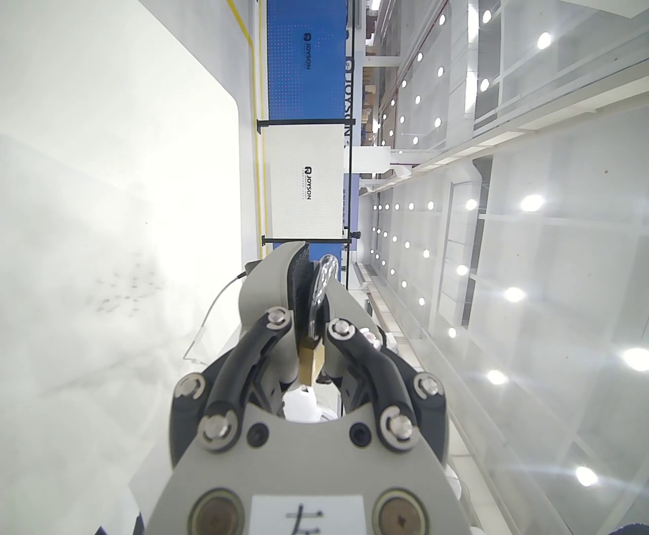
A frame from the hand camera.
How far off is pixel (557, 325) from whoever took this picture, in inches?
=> 174.3
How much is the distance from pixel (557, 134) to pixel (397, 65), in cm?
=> 597.3
